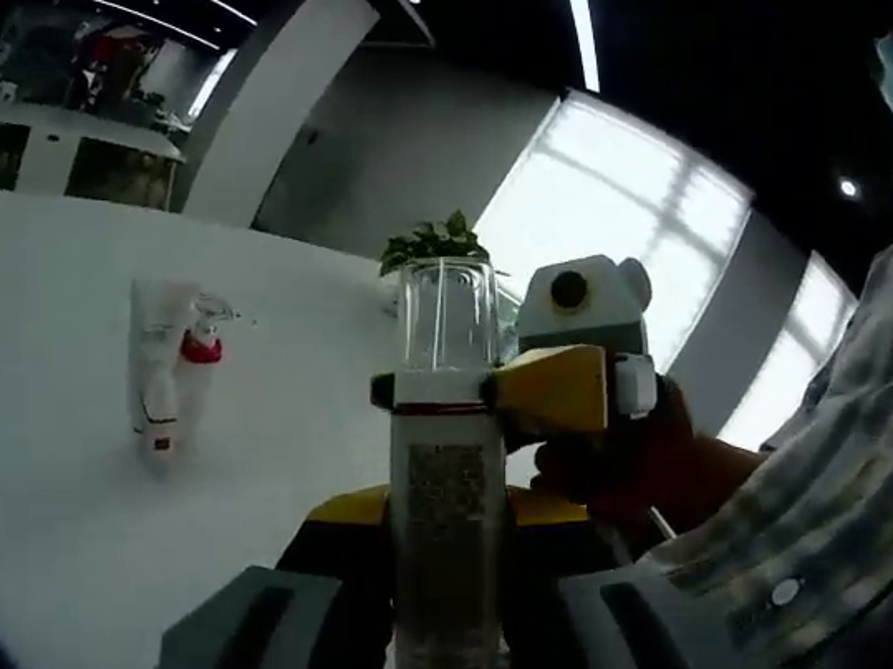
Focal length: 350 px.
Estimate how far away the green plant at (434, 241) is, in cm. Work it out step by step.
True size ≈ 29.9 cm
Opposite edges: (387, 247), (476, 237)
Apparent size = sqrt((476 - 387)^2 + (247 - 237)^2) = 90 px
Depth = focal length * true size / apparent size = 350 * 29.9 / 90 = 116.3 cm
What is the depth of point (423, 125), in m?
2.568
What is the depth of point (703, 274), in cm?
188.6
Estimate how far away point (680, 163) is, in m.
1.893
